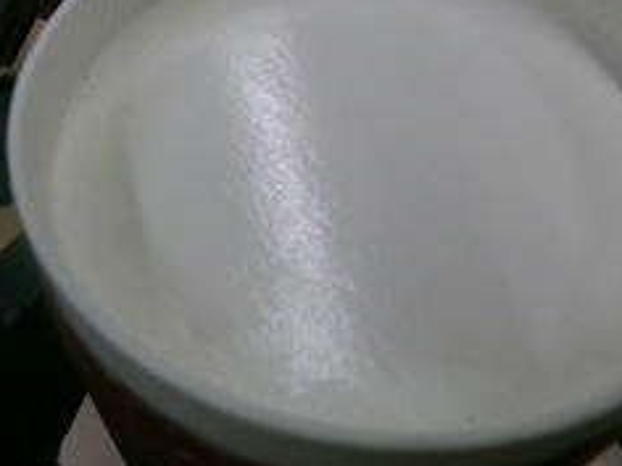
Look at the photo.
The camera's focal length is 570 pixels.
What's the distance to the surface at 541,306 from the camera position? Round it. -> 3 in.
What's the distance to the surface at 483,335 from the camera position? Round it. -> 3 in.
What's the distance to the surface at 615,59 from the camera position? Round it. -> 4 in.
